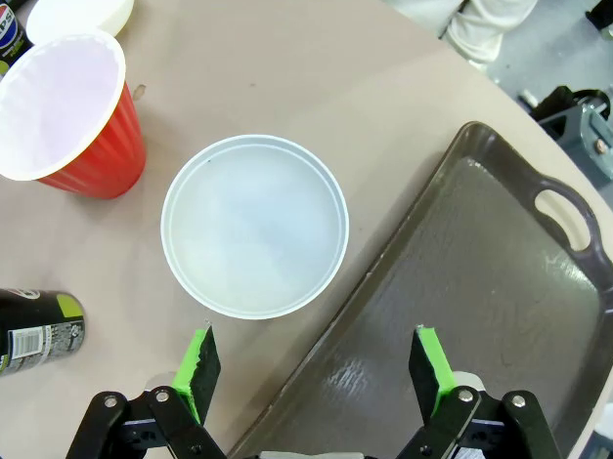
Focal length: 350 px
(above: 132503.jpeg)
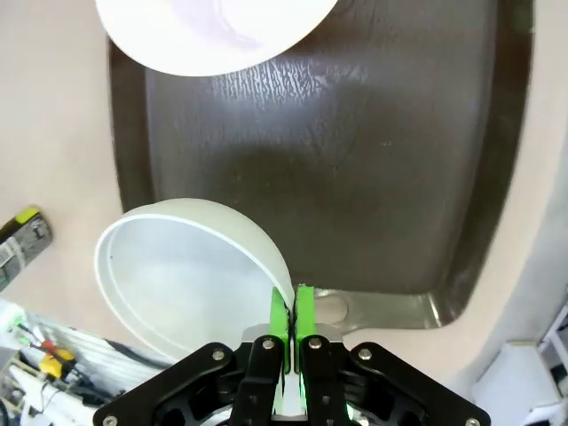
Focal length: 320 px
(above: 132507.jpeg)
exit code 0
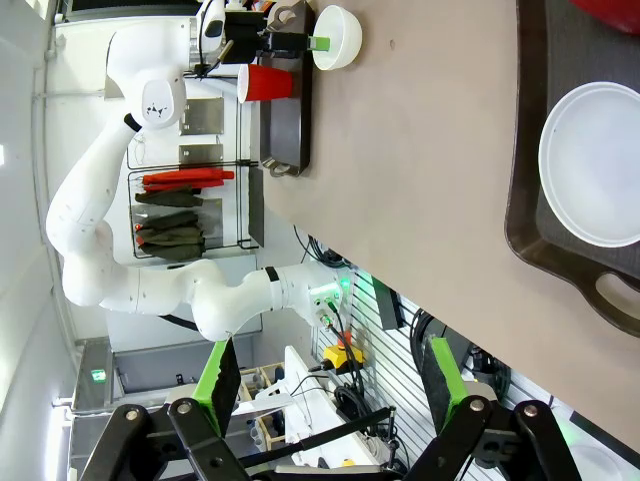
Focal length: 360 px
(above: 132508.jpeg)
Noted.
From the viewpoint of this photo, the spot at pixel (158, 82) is 44.4cm away.
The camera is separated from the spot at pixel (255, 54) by 49.9cm.
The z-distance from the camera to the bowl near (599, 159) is 22.7cm.
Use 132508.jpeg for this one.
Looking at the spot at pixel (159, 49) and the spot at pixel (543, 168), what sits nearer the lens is the spot at pixel (543, 168).
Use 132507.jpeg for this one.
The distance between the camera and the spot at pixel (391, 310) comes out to 26.7cm.
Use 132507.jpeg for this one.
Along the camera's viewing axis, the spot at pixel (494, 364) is 161.5cm out.
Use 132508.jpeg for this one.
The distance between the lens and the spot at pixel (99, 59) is 281.8cm.
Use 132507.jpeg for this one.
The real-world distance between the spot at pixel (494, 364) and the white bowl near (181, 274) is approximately 221.2cm.
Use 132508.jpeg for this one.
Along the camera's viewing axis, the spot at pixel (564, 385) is 28.0cm out.
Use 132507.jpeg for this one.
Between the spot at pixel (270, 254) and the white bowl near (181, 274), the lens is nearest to the spot at pixel (270, 254).
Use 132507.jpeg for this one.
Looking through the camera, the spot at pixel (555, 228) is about 114.5cm away.
